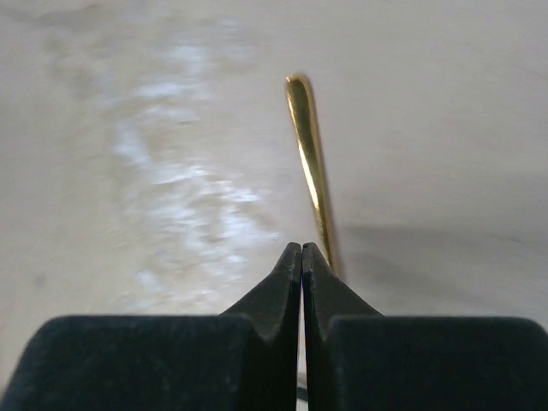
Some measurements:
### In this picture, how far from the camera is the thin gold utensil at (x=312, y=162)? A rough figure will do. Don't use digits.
seven inches

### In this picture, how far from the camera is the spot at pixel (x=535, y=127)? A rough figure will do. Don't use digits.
five inches

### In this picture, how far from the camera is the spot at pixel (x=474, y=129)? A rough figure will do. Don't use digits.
six inches

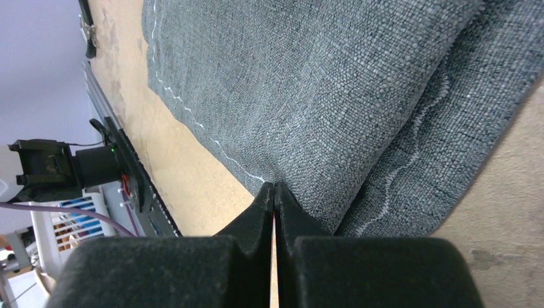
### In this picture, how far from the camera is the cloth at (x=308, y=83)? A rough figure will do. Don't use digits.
four inches

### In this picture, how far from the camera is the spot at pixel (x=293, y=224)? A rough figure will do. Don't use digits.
three inches

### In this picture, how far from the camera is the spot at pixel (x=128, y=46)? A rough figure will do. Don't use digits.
thirteen inches

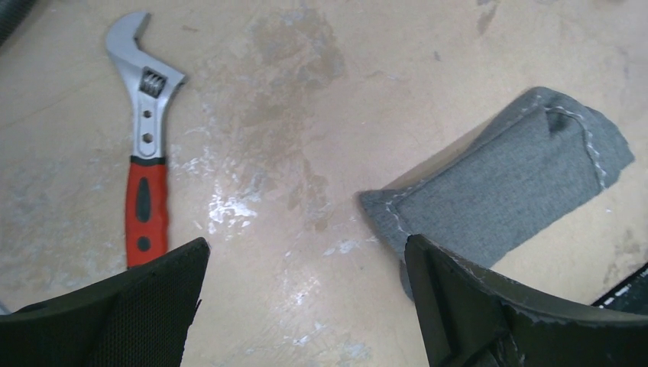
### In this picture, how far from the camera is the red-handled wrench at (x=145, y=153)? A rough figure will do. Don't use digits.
eleven inches

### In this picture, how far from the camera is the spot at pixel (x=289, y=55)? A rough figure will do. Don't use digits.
twelve inches

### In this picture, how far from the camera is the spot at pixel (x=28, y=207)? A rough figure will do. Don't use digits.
eleven inches

